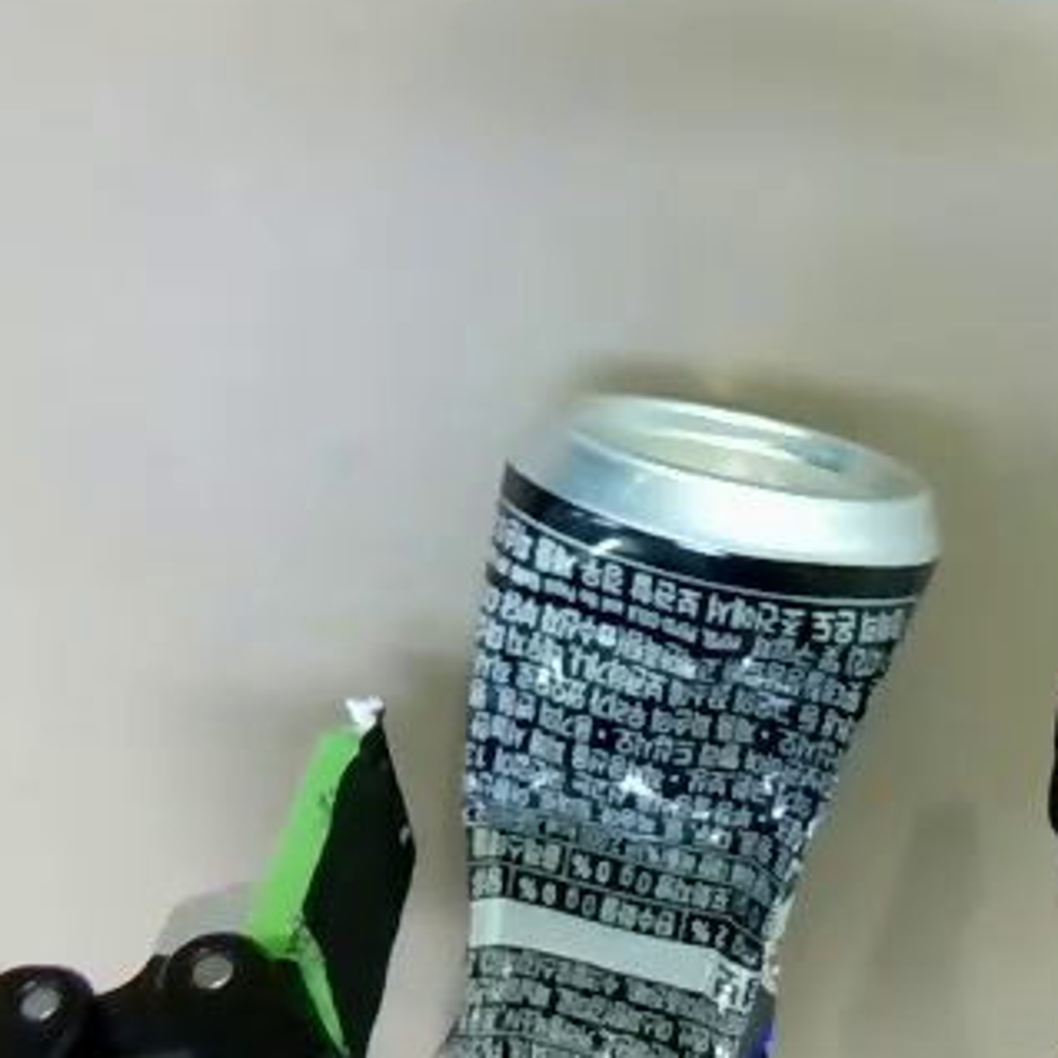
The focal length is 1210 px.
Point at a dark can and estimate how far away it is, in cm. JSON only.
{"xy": [703, 570], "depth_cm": 10.9}
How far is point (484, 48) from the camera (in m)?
0.14
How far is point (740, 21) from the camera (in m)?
0.14
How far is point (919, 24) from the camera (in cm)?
14.0
